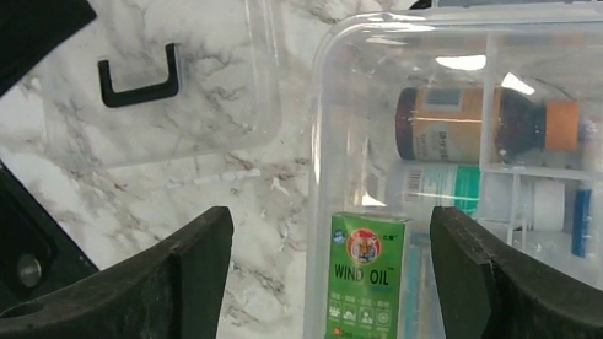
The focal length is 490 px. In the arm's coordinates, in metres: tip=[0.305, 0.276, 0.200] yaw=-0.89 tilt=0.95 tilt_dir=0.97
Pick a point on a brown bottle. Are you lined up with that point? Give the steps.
Brown bottle: at (468, 125)
Spot straight below the gripper: (427, 189)
Gap right in the image ~ 0.024 m
Gap up in the image ~ 0.036 m
Image right, in the arm's axes = (cos(yaw), sin(yaw)) = (cos(-0.89), sin(-0.89)) = (0.629, -0.777)
Image up, in the arm's axes = (-sin(yaw), cos(yaw)) = (0.777, 0.629)
Move = gap right * image right + gap up * image up = 0.024 * (0.629, -0.777) + 0.036 * (0.777, 0.629) = (0.043, 0.004) m
New position = tip + move = (0.305, 0.276) + (0.043, 0.004) = (0.348, 0.280) m
Distance to move = sqrt(0.043**2 + 0.004**2) = 0.043 m
Lined up (within 0.02 m)? 0.043 >= 0.02, so no
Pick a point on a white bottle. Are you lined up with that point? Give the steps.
White bottle: at (443, 190)
Spot straight below the gripper: (427, 189)
Gap right in the image ~ 0.011 m
Gap up in the image ~ -0.001 m
Image right, in the arm's axes = (cos(yaw), sin(yaw)) = (cos(-0.89), sin(-0.89)) = (0.629, -0.777)
Image up, in the arm's axes = (-sin(yaw), cos(yaw)) = (0.777, 0.629)
Move = gap right * image right + gap up * image up = 0.011 * (0.629, -0.777) + (-0.001) * (0.777, 0.629) = (0.006, -0.009) m
New position = tip + move = (0.305, 0.276) + (0.006, -0.009) = (0.311, 0.267) m
Distance to move = sqrt(0.006**2 + (-0.009)**2) = 0.011 m
Lined up (within 0.02 m)? 0.011 < 0.02, so yes
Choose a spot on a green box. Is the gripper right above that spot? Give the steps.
Green box: at (367, 281)
Spot straight below the gripper: (427, 189)
Gap right in the image ~ -0.008 m
Gap up in the image ~ -0.035 m
Image right, in the arm's axes = (cos(yaw), sin(yaw)) = (cos(-0.89), sin(-0.89)) = (0.629, -0.777)
Image up, in the arm's axes = (-sin(yaw), cos(yaw)) = (0.777, 0.629)
Move = gap right * image right + gap up * image up = -0.008 * (0.629, -0.777) + (-0.035) * (0.777, 0.629) = (-0.032, -0.016) m
New position = tip + move = (0.305, 0.276) + (-0.032, -0.016) = (0.273, 0.260) m
Distance to move = sqrt((-0.032)**2 + (-0.016)**2) = 0.036 m
Lined up (within 0.02 m)? 0.036 >= 0.02, so no
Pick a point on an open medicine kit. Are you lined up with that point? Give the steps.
Open medicine kit: at (317, 165)
Spot straight below the gripper: (427, 189)
Gap right in the image ~ -0.029 m
Gap up in the image ~ 0.015 m
Image right, in the arm's axes = (cos(yaw), sin(yaw)) = (cos(-0.89), sin(-0.89)) = (0.629, -0.777)
Image up, in the arm's axes = (-sin(yaw), cos(yaw)) = (0.777, 0.629)
Move = gap right * image right + gap up * image up = -0.029 * (0.629, -0.777) + 0.015 * (0.777, 0.629) = (-0.007, 0.032) m
New position = tip + move = (0.305, 0.276) + (-0.007, 0.032) = (0.298, 0.308) m
Distance to move = sqrt((-0.007)**2 + 0.032**2) = 0.033 m
Lined up (within 0.02 m)? 0.033 >= 0.02, so no
